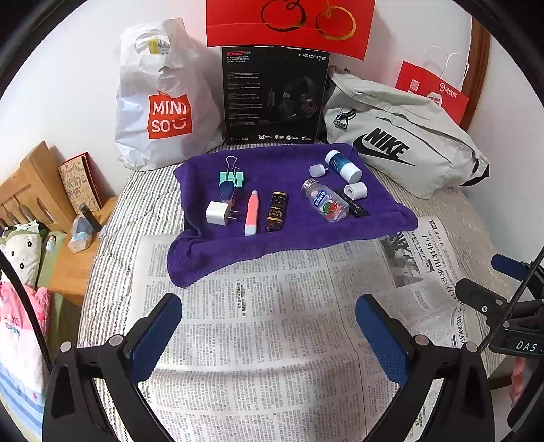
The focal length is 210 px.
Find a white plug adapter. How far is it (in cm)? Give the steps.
Position in the image: (218, 213)
Endpoints: (219, 224), (223, 202)
Size in pixels = sqrt((223 - 219)^2 + (224 - 202)^2) = 22 px
Physical size: about 3.2 cm
Distance from the camera = focal length * physical size / size in pixels = 210 * 3.2 / 22 = 30.5 cm
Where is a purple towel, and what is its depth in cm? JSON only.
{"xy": [289, 235], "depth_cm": 25.9}
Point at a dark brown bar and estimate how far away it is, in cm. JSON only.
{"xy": [276, 211], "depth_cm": 30.8}
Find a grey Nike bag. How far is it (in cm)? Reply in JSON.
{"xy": [401, 143], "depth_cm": 32.9}
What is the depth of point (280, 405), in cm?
15.9
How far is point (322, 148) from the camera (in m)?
0.393
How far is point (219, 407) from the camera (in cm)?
15.5
